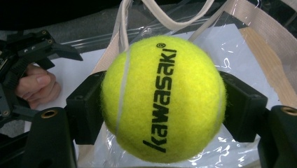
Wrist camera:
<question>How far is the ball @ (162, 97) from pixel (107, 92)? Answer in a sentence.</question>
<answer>I'd say 3 centimetres.</answer>
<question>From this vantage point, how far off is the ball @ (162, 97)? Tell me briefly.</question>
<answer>7 centimetres.</answer>
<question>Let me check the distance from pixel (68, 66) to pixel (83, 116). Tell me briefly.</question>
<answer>Estimated: 31 centimetres.</answer>
